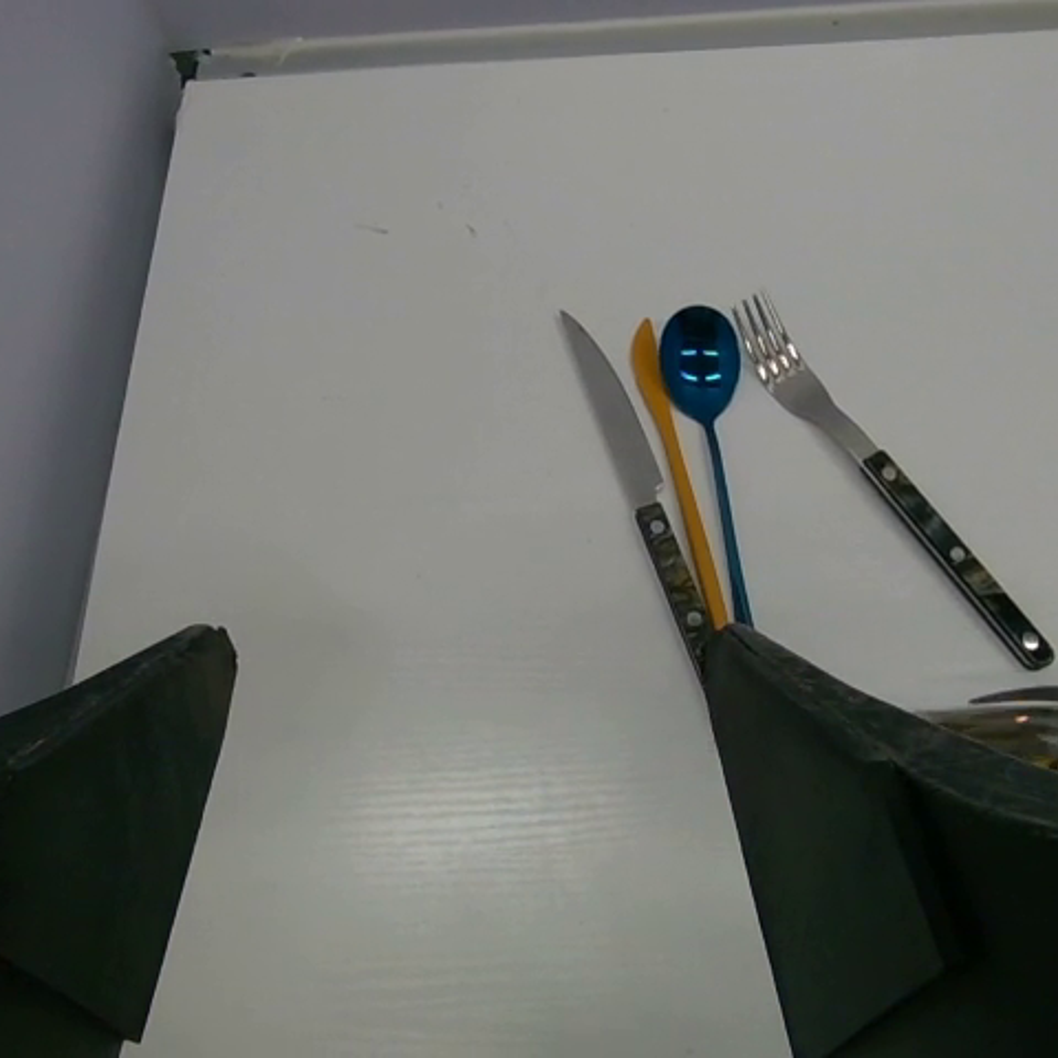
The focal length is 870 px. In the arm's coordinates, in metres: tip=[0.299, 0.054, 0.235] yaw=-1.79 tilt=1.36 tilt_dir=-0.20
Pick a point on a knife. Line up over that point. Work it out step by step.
Knife: at (618, 424)
Where the gripper would land: (529, 828)
Gap right in the image ≈ 0.047 m
Gap up in the image ≈ 0.188 m
Image right, in the arm's axes = (cos(yaw), sin(yaw)) = (cos(-1.79), sin(-1.79)) = (-0.217, -0.976)
Image up, in the arm's axes = (-sin(yaw), cos(yaw)) = (0.976, -0.217)
Move = gap right × image right + gap up × image up = 0.047 × (-0.217, -0.976) + 0.188 × (0.976, -0.217) = (0.173, -0.087) m
Goal = tip + move = (0.299, 0.054) + (0.173, -0.087) = (0.472, -0.033) m
Length of the move = √(0.173² + (-0.087)²) = 0.194 m
Lined up before the move (within 0.02 m)? 0.194 ≥ 0.02, so no
